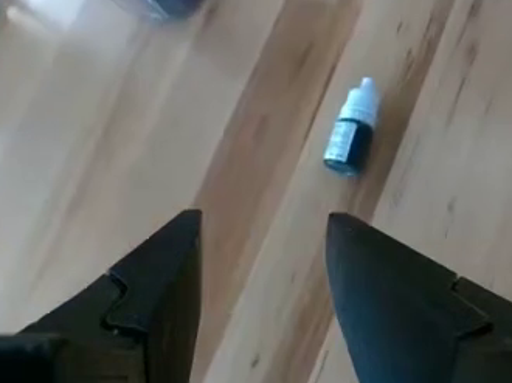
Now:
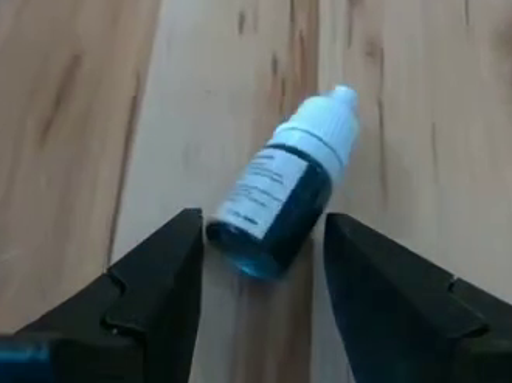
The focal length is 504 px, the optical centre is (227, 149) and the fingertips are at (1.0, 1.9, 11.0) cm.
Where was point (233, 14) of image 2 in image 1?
[395, 23]
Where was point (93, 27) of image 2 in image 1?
[322, 28]
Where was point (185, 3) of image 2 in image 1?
[370, 16]
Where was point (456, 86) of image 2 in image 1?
out of view
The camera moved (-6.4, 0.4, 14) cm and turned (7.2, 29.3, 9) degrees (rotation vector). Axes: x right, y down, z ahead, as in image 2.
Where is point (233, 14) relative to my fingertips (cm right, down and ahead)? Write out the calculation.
Match in image 1: (395, 23)
Lens distortion: small
Without the rotation = (395, 23) rotated by (-7.2, -29.3, -9) degrees = (114, 89)
Disparity in x = 114 - 233 = -119 px
Pixels from centre = 114 - 227 = -113 px
Depth = (focal length * move right - pixels from centre * move ahead) / disparity = (504 * (-6.4) - (-113) * 14) / (-119) = (-3225.6 - (-1582)) / (-119) = -1643.6 / (-119) = 13.8 cm
Right of the camera = (x - centre x) * depth / focal length = (233 - 227) * 13.8 / 504 = 0.2 cm
Down from the camera = (y - centre y) * depth / focal length = (14 - 149) * 13.8 / 504 = -3.7 cm
Offset = (right, down, depth) - fingertips = (0.2, -3.7, 13.8) - (1.0, 1.9, 11.0) = (-0.8, -5.6, 2.8) cm
Would closing now pinch that exact spot? no
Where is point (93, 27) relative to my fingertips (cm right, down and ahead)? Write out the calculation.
Match in image 1: (322, 28)
Lens distortion: small
Without the rotation = (322, 28) rotated by (-7.2, -29.3, -9) degrees = (43, 98)
Disparity in y = 98 - 27 = 71 px
Pixels from centre = 98 - 149 = -51 px
Depth = (focal length * move down - pixels from centre * move ahead) / disparity = (504 * 0.4 - (-51) * 14) / 71 = (201.6 - (-714)) / 71 = 915.6 / 71 = 12.9 cm
Right of the camera = (x - centre x) * depth / focal length = (93 - 227) * 12.9 / 504 = -3.4 cm
Down from the camera = (y - centre y) * depth / focal length = (27 - 149) * 12.9 / 504 = -3.1 cm
Offset = (right, down, depth) - fingertips = (-3.4, -3.1, 12.9) - (1.0, 1.9, 11.0) = (-4.4, -5.0, 1.9) cm
Would closing now pinch that exact spot? no
